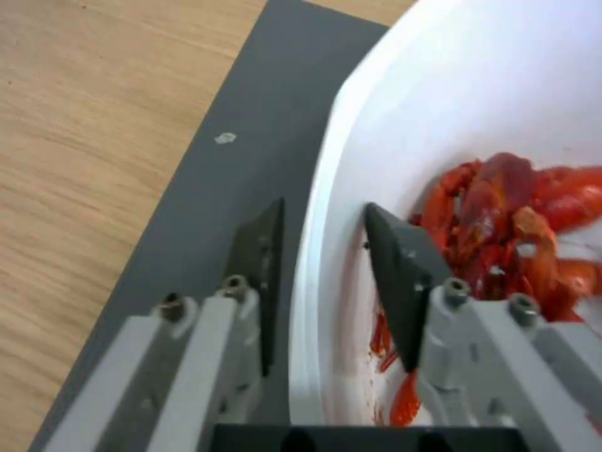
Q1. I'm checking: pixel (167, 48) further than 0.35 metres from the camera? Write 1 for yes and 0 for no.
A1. 0

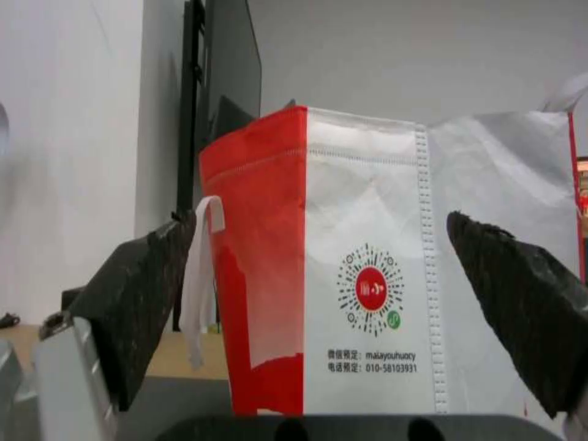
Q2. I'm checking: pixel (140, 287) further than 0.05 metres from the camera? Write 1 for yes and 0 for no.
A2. 1

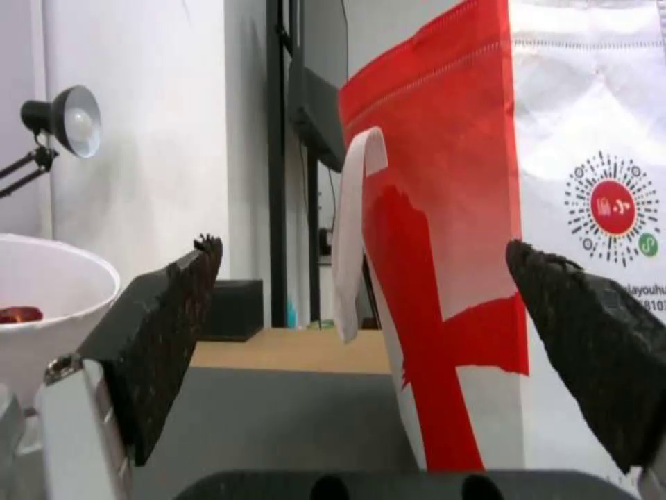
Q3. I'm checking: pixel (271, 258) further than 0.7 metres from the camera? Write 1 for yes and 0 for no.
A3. 1

